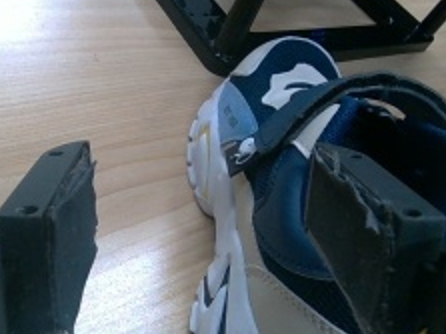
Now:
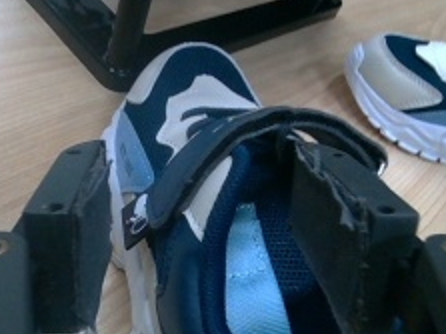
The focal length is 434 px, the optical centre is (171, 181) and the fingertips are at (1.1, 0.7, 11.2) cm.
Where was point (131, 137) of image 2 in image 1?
[236, 99]
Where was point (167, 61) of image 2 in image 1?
[272, 47]
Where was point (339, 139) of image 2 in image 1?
[433, 111]
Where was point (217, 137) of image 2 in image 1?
[325, 88]
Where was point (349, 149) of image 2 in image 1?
[441, 122]
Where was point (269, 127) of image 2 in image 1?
[374, 85]
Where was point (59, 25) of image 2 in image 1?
[175, 12]
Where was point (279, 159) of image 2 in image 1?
[377, 118]
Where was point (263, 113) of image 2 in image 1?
[369, 74]
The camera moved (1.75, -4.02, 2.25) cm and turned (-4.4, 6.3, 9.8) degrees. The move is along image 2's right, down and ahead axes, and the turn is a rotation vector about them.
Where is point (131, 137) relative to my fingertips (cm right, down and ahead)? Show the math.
Match in image 1: (236, 99)
Lens distortion: small
With the camera's turn undone = (236, 99) rotated by (4.4, -6.3, -9.8) degrees = (171, 59)
Disparity in y = 59 - 137 = -78 px
Pixels from centre = 59 - 181 = -122 px
Depth = (focal length * move down - pixels from centre * move ahead) / disparity = (434 * (-4.02) - (-122) * 2.25) / (-78) = (-1744.68 - (-274.5)) / (-78) = -1470.18 / (-78) = 18.8 cm
Right of the camera = (x - centre x) * depth / focal length = (131 - 171) * 18.8 / 434 = -1.7 cm
Down from the camera = (y - centre y) * depth / focal length = (137 - 181) * 18.8 / 434 = -1.9 cm
Offset = (right, down, depth) - fingertips = (-1.7, -1.9, 18.8) - (1.1, 0.7, 11.2) = (-2.8, -2.6, 7.6) cm
Is that point where the fingertips would close? no
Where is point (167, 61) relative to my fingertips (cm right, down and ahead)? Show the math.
Match in image 1: (272, 47)
Lens distortion: small
With the camera's turn undone = (272, 47) rotated by (4.4, -6.3, -9.8) degrees = (198, 1)
Disparity in y = 1 - 61 = -60 px
Pixels from centre = 1 - 181 = -180 px
Depth = (focal length * move down - pixels from centre * move ahead) / disparity = (434 * (-4.02) - (-180) * 2.25) / (-60) = (-1744.68 - (-405)) / (-60) = -1339.68 / (-60) = 22.3 cm
Right of the camera = (x - centre x) * depth / focal length = (167 - 171) * 22.3 / 434 = -0.2 cm
Down from the camera = (y - centre y) * depth / focal length = (61 - 181) * 22.3 / 434 = -6.2 cm
Offset = (right, down, depth) - fingertips = (-0.2, -6.2, 22.3) - (1.1, 0.7, 11.2) = (-1.3, -6.9, 11.1) cm
Is that point where the fingertips would close? no
